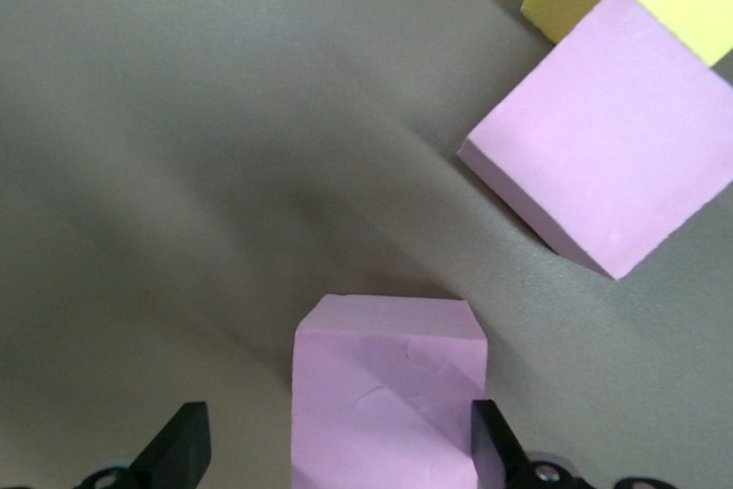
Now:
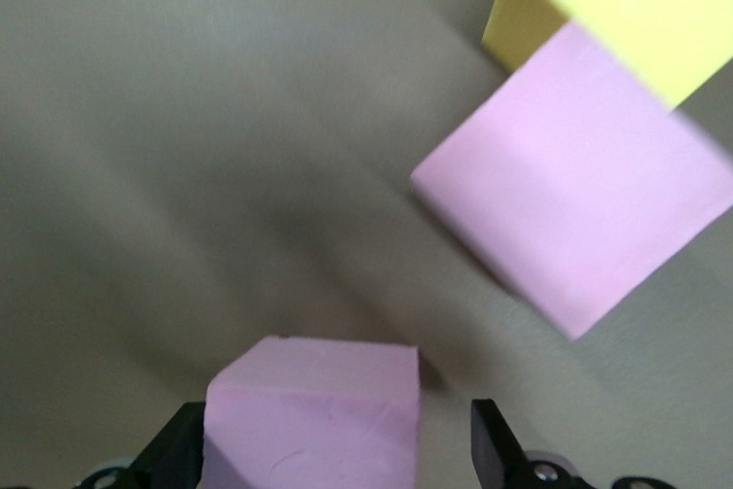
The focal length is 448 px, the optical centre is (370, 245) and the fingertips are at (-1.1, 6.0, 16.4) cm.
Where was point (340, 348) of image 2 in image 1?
[394, 303]
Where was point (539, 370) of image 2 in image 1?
[578, 318]
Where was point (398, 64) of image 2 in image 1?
[440, 36]
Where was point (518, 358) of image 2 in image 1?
[557, 307]
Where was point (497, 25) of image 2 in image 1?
out of view
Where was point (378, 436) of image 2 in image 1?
[451, 371]
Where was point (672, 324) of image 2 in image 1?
[702, 273]
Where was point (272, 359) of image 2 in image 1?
[341, 311]
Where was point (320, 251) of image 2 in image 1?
[370, 216]
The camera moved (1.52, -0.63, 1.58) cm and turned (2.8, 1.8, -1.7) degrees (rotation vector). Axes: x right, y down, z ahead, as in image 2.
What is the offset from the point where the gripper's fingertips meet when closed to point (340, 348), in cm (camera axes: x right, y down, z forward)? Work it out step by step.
In image 1: (394, 303)
Lens distortion: small
Without the rotation = (394, 303) rotated by (-2.8, -1.8, 1.7) degrees = (378, 326)
Shift in x = 378 − 340 = 38 px
Pixels from centre = 378 − 370 = 8 px
Depth = (focal length × move right − pixels from centre × move ahead) ÷ shift = (448 × 1.52 − 8 × 1.58) ÷ 38 = (680.96 − 12.64) ÷ 38 = 668.32 ÷ 38 = 17.6 cm
Right of the camera = (x − centre x) × depth ÷ focal length = (340 − 370) × 17.6 ÷ 448 = -1.2 cm
Down from the camera = (y − centre y) × depth ÷ focal length = (348 − 245) × 17.6 ÷ 448 = 4.0 cm
Offset = (right, down, depth) − fingertips = (-1.2, 4.0, 17.6) − (-1.1, 6.0, 16.4) = (-0.1, -2.0, 1.2) cm
Between the fingers? maybe
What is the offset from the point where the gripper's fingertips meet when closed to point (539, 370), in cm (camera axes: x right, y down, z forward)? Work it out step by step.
In image 1: (578, 318)
Lens distortion: small
Without the rotation = (578, 318) rotated by (-2.8, -1.8, 1.7) degrees = (560, 345)
Shift in y = 345 − 370 = -25 px
Pixels from centre = 345 − 245 = 100 px
Depth = (focal length × move down − pixels from centre × move ahead) ÷ shift = (448 × (-0.63) − 100 × 1.58) ÷ (-25) = (-282.24 − 158) ÷ (-25) = -440.24 ÷ (-25) = 17.6 cm
Right of the camera = (x − centre x) × depth ÷ focal length = (539 − 370) × 17.6 ÷ 448 = 6.6 cm
Down from the camera = (y − centre y) × depth ÷ focal length = (370 − 245) × 17.6 ÷ 448 = 4.9 cm
Offset = (right, down, depth) − fingertips = (6.6, 4.9, 17.6) − (-1.1, 6.0, 16.4) = (7.7, -1.1, 1.2) cm
Between the fingers? no
